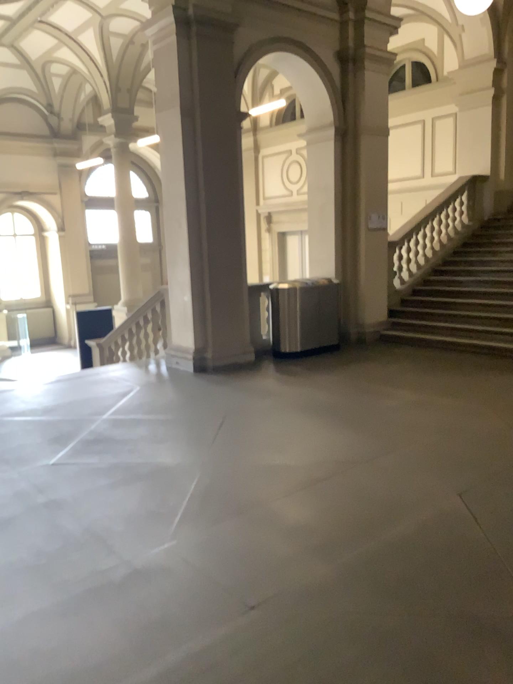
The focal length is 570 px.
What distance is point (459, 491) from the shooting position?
3.49m

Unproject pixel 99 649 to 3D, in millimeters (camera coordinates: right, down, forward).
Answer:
(-610, 1227, 2234)

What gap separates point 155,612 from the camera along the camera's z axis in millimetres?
2455

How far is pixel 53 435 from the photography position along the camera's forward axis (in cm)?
478

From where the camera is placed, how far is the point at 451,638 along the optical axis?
2.23 metres

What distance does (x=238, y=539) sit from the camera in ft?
9.96

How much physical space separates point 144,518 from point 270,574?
929mm

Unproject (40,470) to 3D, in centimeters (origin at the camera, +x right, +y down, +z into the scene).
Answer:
(-153, 96, 407)

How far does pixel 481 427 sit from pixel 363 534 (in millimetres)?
1994

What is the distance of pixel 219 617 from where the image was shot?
2.41 meters

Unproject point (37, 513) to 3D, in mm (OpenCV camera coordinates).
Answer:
(-1305, 1069, 3432)

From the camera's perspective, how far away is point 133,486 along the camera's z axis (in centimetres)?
375

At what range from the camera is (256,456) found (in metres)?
4.20

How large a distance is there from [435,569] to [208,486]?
154 cm

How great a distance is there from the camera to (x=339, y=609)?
2.43 meters

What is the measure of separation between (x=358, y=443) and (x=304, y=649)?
89.6 inches
